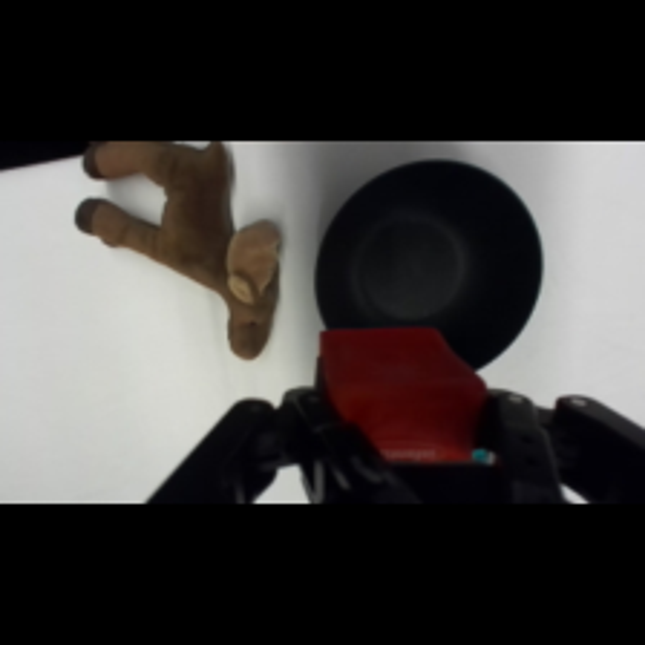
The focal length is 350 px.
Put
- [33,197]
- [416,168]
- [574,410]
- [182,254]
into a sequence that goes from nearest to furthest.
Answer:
1. [574,410]
2. [416,168]
3. [182,254]
4. [33,197]

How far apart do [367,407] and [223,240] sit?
24.6 cm

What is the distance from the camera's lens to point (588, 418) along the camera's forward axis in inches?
4.17

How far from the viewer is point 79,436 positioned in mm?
397

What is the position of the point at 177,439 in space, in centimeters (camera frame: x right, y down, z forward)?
(-16.4, 12.6, 39.0)

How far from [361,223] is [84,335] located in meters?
0.308

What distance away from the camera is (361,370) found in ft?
0.412

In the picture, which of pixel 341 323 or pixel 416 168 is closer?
pixel 416 168

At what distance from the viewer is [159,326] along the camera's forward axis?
36.0 centimetres

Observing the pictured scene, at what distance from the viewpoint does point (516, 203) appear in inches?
10.13

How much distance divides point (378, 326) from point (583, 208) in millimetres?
210

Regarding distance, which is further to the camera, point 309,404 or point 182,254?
point 182,254

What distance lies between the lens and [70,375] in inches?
14.92

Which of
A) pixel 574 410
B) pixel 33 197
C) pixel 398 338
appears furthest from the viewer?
pixel 33 197

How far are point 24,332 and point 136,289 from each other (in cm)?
13.7

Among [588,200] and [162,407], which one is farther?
[162,407]

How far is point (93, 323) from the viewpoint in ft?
1.192

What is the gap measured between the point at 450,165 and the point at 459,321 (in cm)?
14.2

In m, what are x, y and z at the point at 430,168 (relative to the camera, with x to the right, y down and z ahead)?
(0.080, -0.119, 0.260)

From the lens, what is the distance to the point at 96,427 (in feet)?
1.288

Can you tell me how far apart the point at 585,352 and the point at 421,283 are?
0.582 feet

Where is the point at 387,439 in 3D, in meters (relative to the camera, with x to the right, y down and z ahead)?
(0.021, 0.037, 0.116)

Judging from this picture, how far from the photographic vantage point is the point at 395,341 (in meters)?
0.146
